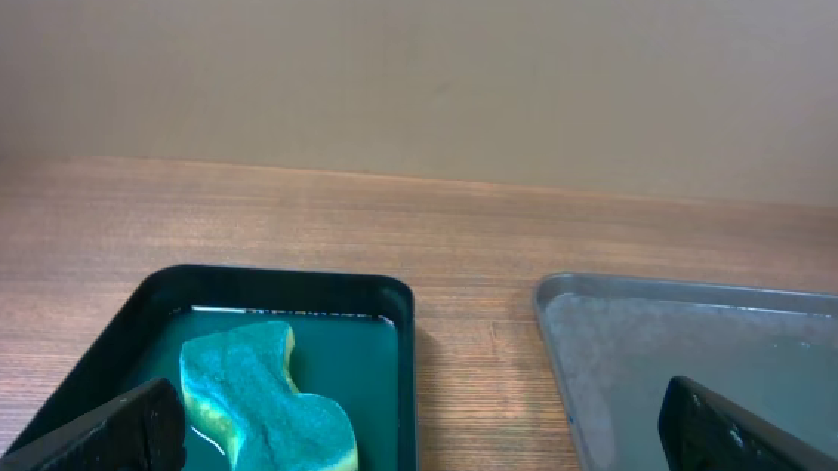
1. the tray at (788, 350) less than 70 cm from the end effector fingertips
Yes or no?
Yes.
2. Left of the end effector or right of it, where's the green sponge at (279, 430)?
Left.
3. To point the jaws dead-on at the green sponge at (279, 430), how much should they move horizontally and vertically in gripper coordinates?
Left: 7.2 cm, then down: 12.3 cm.
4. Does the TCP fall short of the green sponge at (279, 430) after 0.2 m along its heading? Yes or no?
No.
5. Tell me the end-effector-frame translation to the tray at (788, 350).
Right: 29.4 cm, then down: 18.0 cm, then forward: 23.2 cm.
